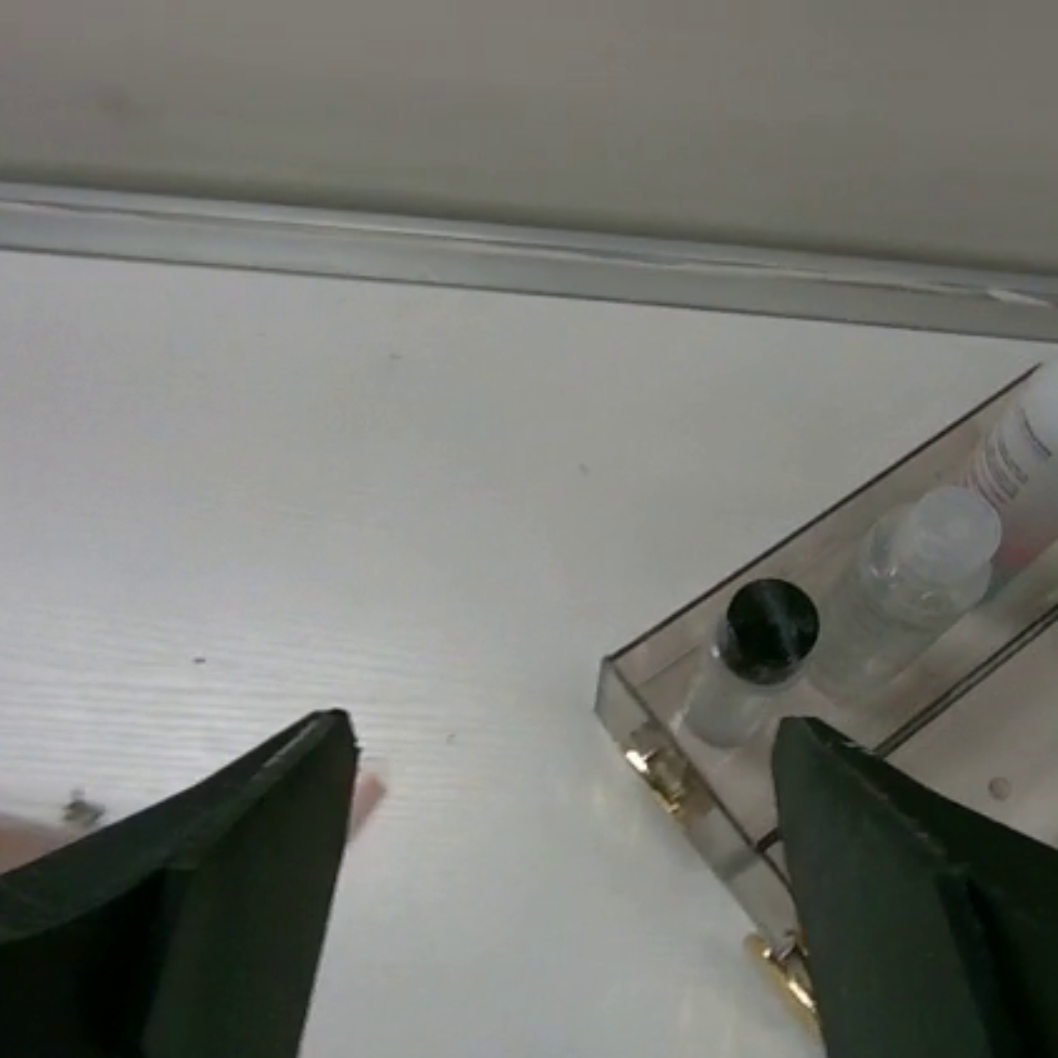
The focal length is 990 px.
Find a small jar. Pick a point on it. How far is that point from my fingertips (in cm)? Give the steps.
Where the fingertips would meet: at (558, 736), depth ≈ 14.9 cm
Small jar: at (753, 663), depth ≈ 30.7 cm
Forward = object depth - fingertip depth = 30.7 - 14.9 = 15.8 cm
Right of the fingertips ≈ 6.1 cm
Down from the fingertips ≈ 0.0 cm
Total distance = √(forward² + right² + down²) = √(15.8² + 6.1² + 0.0²) = 16.9 cm
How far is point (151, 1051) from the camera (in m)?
0.081
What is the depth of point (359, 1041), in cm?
34.2
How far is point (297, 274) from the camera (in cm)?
46.7
